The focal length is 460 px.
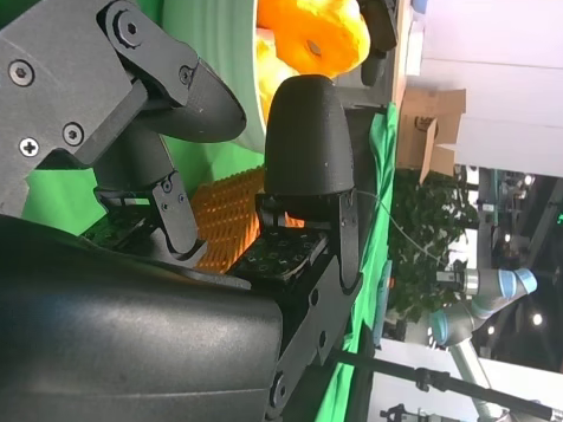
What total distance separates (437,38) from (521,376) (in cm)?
154.6

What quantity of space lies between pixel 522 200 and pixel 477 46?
2.775 meters

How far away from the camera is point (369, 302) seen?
139.9 cm

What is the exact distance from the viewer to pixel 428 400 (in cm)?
176.9

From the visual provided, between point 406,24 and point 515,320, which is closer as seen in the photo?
point 406,24

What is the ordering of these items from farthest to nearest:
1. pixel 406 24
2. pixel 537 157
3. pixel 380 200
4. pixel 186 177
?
pixel 537 157 → pixel 406 24 → pixel 380 200 → pixel 186 177

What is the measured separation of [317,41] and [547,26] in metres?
2.122

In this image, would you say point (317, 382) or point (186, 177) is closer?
point (186, 177)

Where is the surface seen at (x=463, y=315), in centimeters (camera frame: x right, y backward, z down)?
(61.8, -156.4, 35.4)

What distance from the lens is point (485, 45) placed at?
2113mm

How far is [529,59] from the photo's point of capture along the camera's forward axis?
82.28 inches

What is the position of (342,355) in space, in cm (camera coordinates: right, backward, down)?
(11.8, -89.5, 27.9)

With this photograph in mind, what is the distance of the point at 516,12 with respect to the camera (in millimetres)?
2024

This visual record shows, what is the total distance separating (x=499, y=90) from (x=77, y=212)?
232.1 centimetres

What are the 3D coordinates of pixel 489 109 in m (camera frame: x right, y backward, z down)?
(1.025, -2.240, -0.503)

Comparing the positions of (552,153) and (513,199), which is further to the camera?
(513,199)

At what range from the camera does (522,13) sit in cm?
201.9

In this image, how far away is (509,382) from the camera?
1.848m

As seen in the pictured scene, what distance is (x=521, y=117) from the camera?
2.216m

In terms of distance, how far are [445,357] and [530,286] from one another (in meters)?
0.725

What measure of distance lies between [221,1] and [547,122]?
2.344m

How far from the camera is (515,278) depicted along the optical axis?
1.225 meters

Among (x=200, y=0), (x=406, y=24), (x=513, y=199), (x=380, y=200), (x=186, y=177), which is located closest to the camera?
(x=200, y=0)
